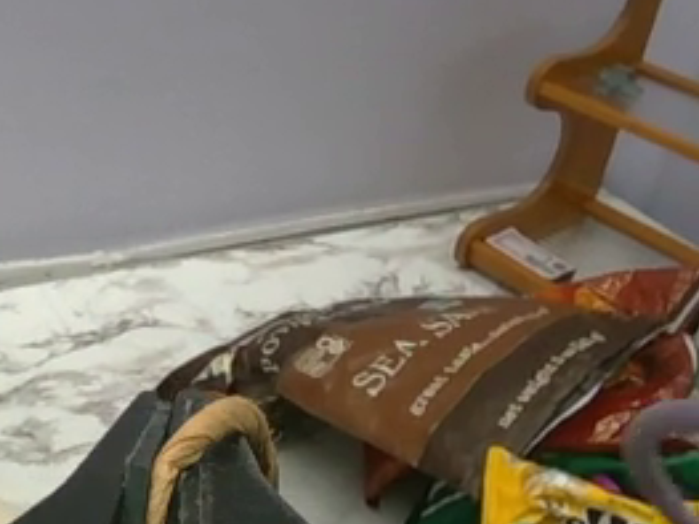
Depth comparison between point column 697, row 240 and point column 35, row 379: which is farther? point column 697, row 240
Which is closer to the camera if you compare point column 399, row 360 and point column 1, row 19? point column 399, row 360
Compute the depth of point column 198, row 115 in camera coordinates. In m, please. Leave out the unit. 0.810
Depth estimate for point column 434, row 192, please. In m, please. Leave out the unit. 0.996
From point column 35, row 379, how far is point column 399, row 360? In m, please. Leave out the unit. 0.248
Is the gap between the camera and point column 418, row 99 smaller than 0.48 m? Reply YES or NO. NO.
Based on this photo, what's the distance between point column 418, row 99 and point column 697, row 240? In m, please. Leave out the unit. 0.289
